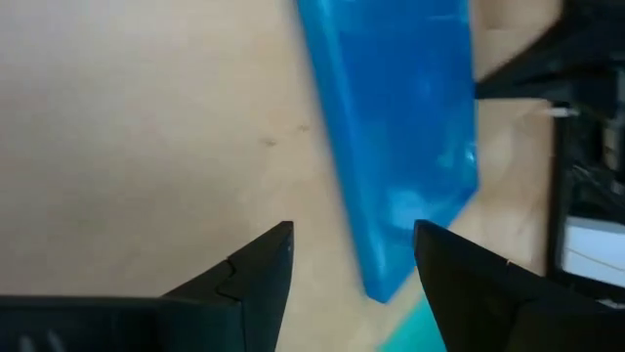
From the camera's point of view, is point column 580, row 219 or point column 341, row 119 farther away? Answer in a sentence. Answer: In terms of distance to the camera, between point column 341, row 119 and point column 580, row 219 the larger belongs to point column 580, row 219.
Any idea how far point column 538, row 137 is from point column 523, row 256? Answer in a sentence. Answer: Taking depth into account, point column 538, row 137 and point column 523, row 256 are 0.168 metres apart.
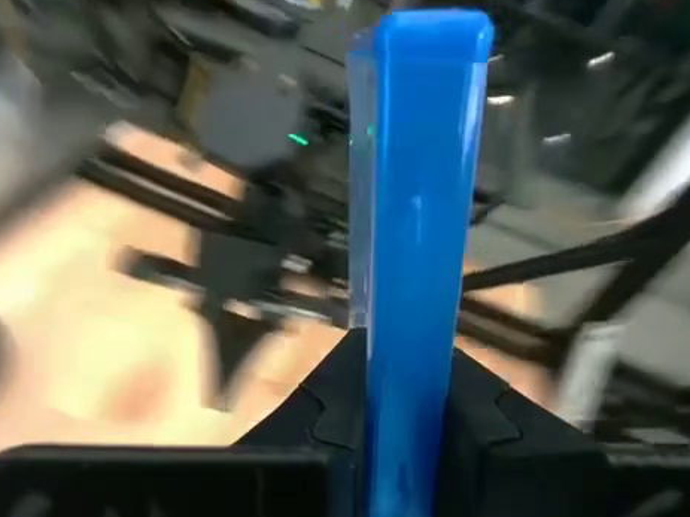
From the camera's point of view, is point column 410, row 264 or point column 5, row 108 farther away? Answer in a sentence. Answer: In terms of distance to the camera, between point column 5, row 108 and point column 410, row 264 the larger belongs to point column 5, row 108.
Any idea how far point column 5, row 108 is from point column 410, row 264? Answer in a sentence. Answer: Taking depth into account, point column 5, row 108 and point column 410, row 264 are 0.306 metres apart.
